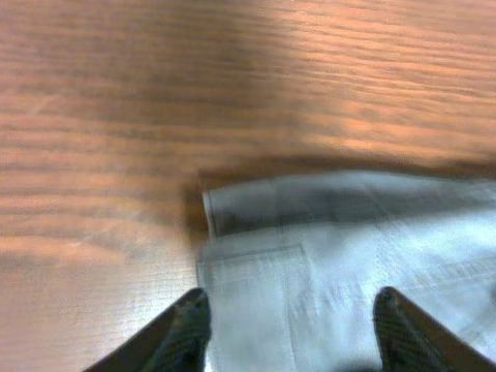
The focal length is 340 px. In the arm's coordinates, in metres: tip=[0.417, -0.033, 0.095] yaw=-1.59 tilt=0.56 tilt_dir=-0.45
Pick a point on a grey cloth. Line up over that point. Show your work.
Grey cloth: pixel (495, 251)
Going straight down, the gripper lands at: (245, 251)
Error right in the image: about 0.180 m
Error up in the image: about -0.006 m
Image right, in the arm's axes = (cos(yaw), sin(yaw)) = (cos(-1.59), sin(-1.59)) = (-0.019, -1.000)
Image up, in the arm's axes = (-sin(yaw), cos(yaw)) = (1.000, -0.019)
Move = error right * image right + error up * image up = 0.180 * (-0.019, -1.000) + (-0.006) * (1.000, -0.019) = (-0.009, -0.180) m
Goal = tip + move = (0.417, -0.033) + (-0.009, -0.180) = (0.408, -0.213) m
Distance to move = sqrt((-0.009)^2 + (-0.180)^2) = 0.180 m
Already lined up (within 0.02 m)? 0.180 >= 0.02, so no
